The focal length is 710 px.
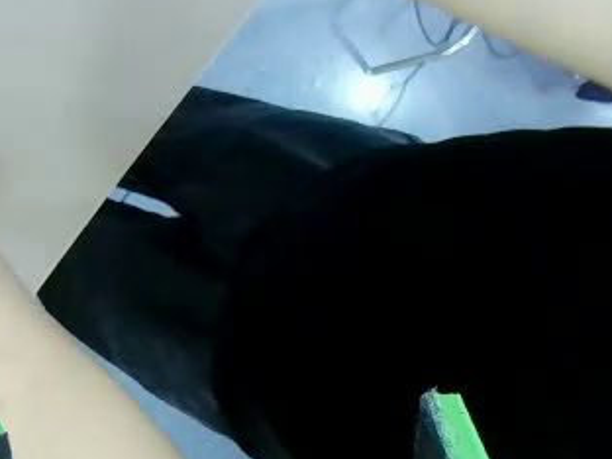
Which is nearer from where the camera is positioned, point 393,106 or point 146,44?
point 146,44

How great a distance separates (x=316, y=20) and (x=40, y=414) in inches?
61.96

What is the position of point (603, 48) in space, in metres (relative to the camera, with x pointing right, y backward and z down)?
(0.137, -0.300, -0.082)

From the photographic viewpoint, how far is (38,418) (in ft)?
1.053

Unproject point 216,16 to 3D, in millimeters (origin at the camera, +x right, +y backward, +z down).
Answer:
(-68, -555, -172)

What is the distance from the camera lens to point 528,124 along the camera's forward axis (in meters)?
2.584

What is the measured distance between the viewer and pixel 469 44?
220.6 cm

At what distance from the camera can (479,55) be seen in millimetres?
2255

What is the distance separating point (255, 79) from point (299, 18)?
7.76 inches

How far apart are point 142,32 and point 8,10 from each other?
0.354ft

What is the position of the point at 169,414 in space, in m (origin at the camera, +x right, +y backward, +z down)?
(-0.355, -1.823, 0.492)

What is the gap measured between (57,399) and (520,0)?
284mm

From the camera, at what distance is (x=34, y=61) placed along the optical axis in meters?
0.463

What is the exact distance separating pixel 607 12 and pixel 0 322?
316 mm

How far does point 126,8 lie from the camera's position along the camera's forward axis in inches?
19.67

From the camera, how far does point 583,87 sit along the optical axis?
2.653 meters

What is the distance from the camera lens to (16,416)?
1.046 feet

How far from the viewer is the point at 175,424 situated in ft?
6.068

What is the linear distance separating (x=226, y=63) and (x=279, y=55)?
0.158 m
